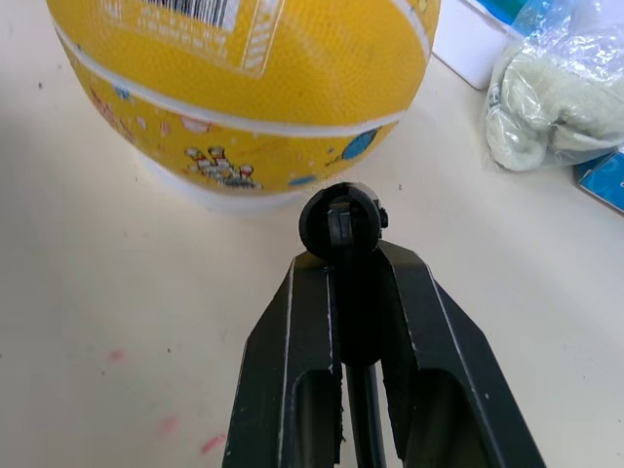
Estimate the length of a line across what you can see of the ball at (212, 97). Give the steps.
Real size ≈ 12.2 cm
Edges: (90, 97), (412, 97)
Apparent size = 412 - 90 = 322 px
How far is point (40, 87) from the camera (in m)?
0.20
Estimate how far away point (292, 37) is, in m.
0.10
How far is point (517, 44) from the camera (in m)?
0.32
